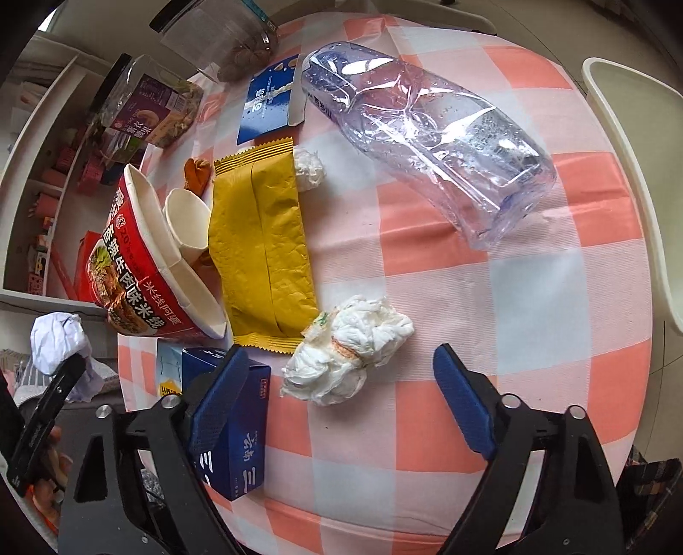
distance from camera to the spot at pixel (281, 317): 15.2 cm
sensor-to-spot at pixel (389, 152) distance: 10.7 cm
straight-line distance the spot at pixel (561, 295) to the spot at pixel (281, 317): 15.5 cm
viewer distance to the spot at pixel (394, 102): 10.1 cm
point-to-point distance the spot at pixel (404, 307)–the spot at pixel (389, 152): 7.7 cm
